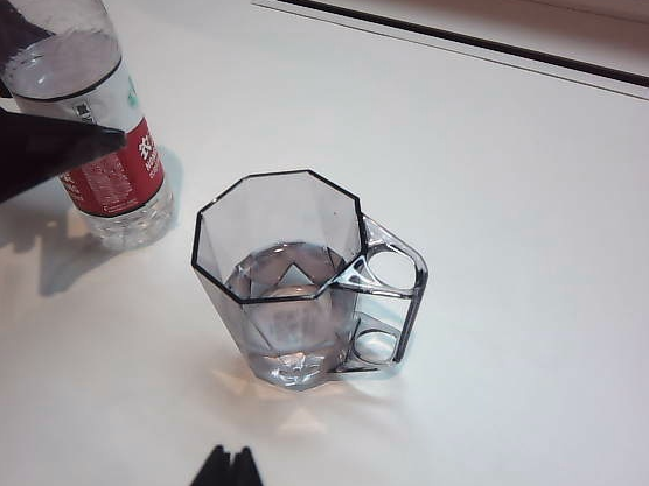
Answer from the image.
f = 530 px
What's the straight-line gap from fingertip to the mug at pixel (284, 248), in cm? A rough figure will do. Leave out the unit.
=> 20
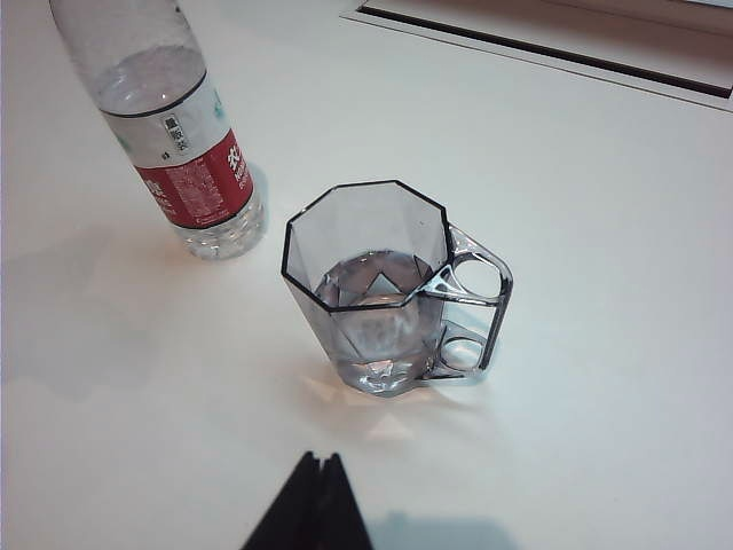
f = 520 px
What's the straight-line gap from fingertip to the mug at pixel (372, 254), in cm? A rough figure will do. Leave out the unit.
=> 20
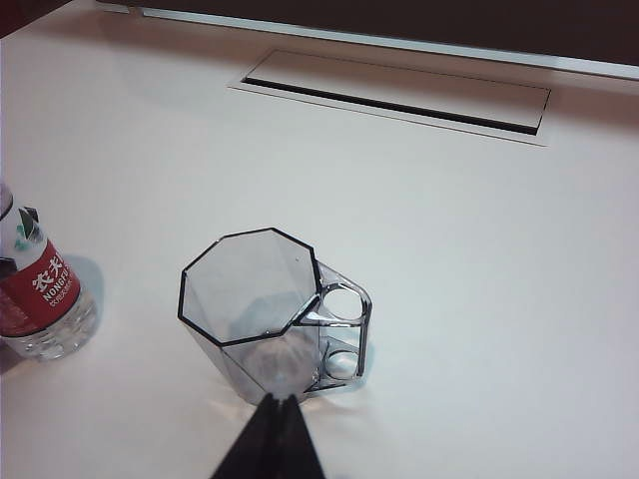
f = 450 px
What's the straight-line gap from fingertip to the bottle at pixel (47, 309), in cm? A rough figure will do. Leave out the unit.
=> 29
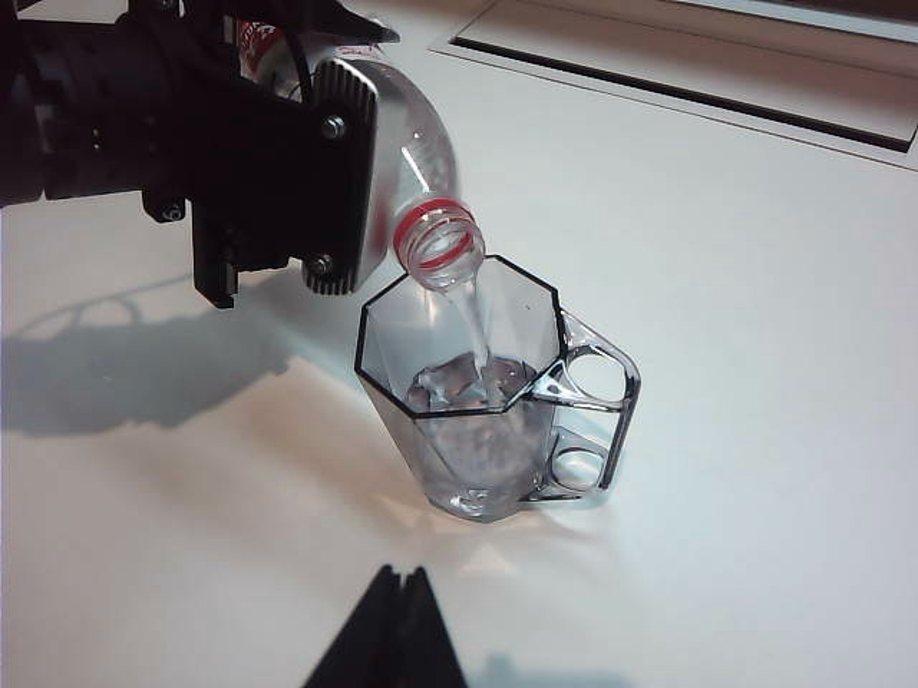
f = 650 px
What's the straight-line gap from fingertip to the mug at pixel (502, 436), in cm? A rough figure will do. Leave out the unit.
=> 15
